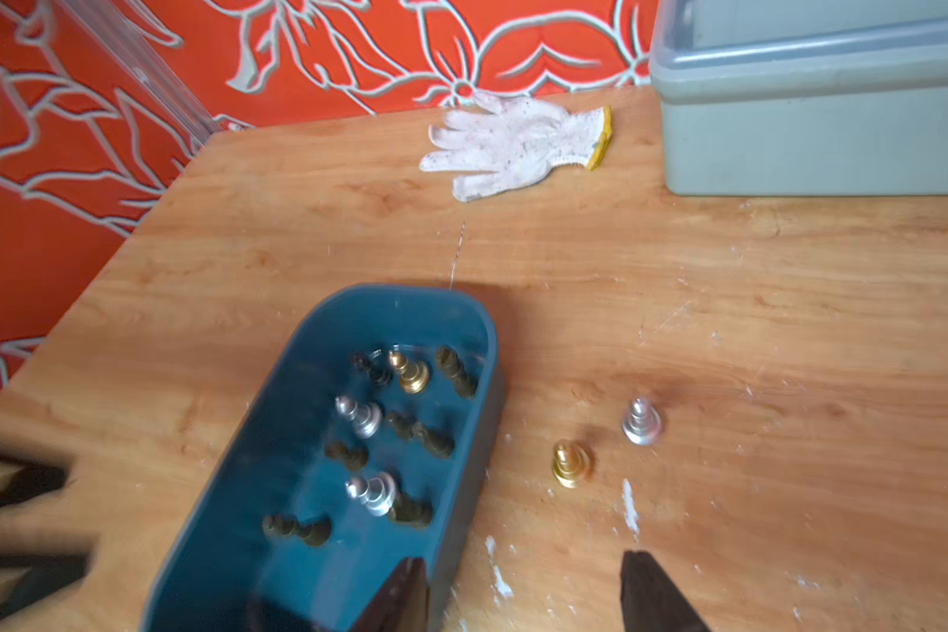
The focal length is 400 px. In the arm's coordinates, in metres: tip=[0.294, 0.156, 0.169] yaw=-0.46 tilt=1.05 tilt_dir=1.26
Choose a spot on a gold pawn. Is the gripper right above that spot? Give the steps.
Gold pawn: at (570, 456)
Spot straight below the gripper: (595, 602)
Error right in the picture ~ -0.007 m
Error up in the picture ~ 0.070 m
Picture right, in the arm's axes = (cos(yaw), sin(yaw)) = (cos(-0.46), sin(-0.46)) = (0.896, -0.444)
Picture up, in the arm's axes = (-sin(yaw), cos(yaw)) = (0.444, 0.896)
Move = error right * picture right + error up * picture up = -0.007 * (0.896, -0.444) + 0.070 * (0.444, 0.896) = (0.025, 0.066) m
Target = tip + move = (0.294, 0.156) + (0.025, 0.066) = (0.319, 0.222) m
Distance to move = sqrt(0.025**2 + 0.066**2) = 0.071 m
Lined up (within 0.02 m)? 0.071 >= 0.02, so no
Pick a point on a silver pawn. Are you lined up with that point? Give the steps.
Silver pawn: at (364, 414)
Spot straight below the gripper: (595, 602)
Error right in the picture ~ -0.165 m
Error up in the picture ~ 0.116 m
Picture right, in the arm's axes = (cos(yaw), sin(yaw)) = (cos(-0.46), sin(-0.46)) = (0.896, -0.444)
Picture up, in the arm's axes = (-sin(yaw), cos(yaw)) = (0.444, 0.896)
Move = error right * picture right + error up * picture up = -0.165 * (0.896, -0.444) + 0.116 * (0.444, 0.896) = (-0.096, 0.177) m
Target = tip + move = (0.294, 0.156) + (-0.096, 0.177) = (0.198, 0.333) m
Distance to move = sqrt((-0.096)**2 + 0.177**2) = 0.201 m
Lined up (within 0.02 m)? 0.201 >= 0.02, so no
